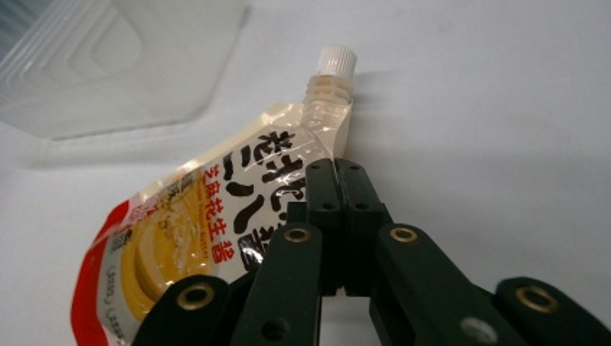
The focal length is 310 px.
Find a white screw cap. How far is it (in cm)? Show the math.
Pixel: (337, 58)
Edge pixels: (321, 59), (355, 64)
Apparent size = √((355 − 321)² + (64 − 59)²) = 34 px
True size ≈ 1.5 cm
Distance from the camera = focal length × true size ÷ apparent size = 310 × 1.5 ÷ 34 = 13.7 cm
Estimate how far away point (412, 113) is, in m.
0.140
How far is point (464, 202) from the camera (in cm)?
11.3
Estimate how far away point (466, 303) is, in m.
0.050
